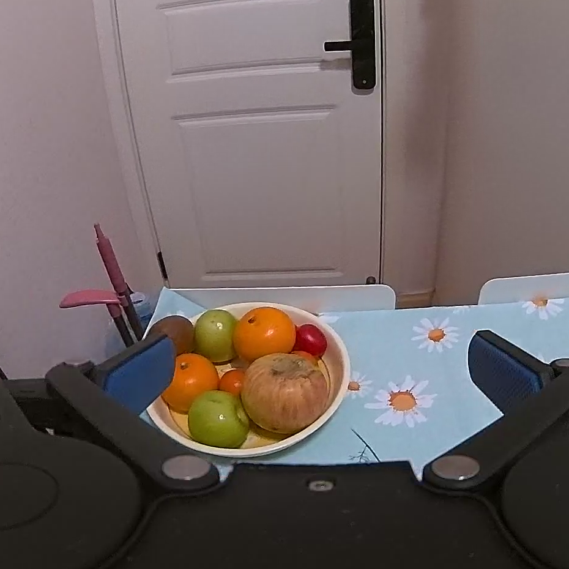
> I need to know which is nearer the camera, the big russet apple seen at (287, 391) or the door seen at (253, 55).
big russet apple
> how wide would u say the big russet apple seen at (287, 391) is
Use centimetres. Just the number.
7.0
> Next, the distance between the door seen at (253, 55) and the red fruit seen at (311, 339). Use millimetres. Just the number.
983
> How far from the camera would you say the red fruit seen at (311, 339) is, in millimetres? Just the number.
443
